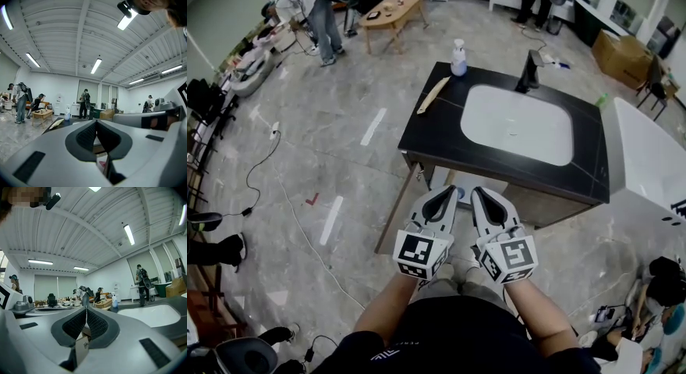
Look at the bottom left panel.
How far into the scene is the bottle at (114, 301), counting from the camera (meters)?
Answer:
About 0.572 m.
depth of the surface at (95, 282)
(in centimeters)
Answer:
About 484.7 cm.
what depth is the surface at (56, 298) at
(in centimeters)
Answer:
About 346.2 cm.
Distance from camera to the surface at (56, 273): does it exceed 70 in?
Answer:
Yes.
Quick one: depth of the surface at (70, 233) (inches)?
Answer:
About 55.7 in.
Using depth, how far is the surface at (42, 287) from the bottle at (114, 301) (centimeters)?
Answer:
About 443.6 cm.
